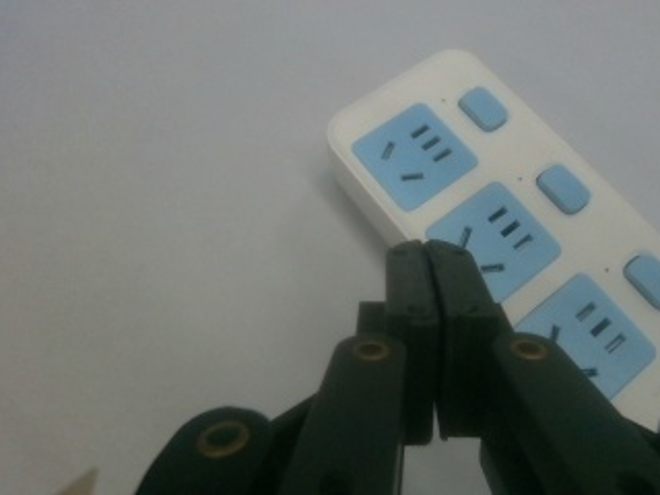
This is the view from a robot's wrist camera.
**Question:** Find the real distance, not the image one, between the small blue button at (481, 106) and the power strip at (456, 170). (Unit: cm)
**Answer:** 2.9 cm

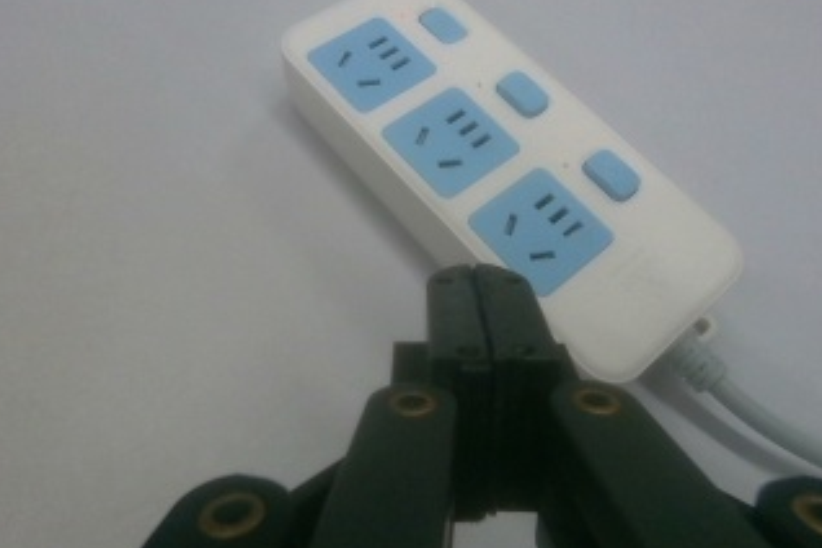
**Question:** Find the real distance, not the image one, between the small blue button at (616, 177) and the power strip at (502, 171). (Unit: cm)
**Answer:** 3.6 cm

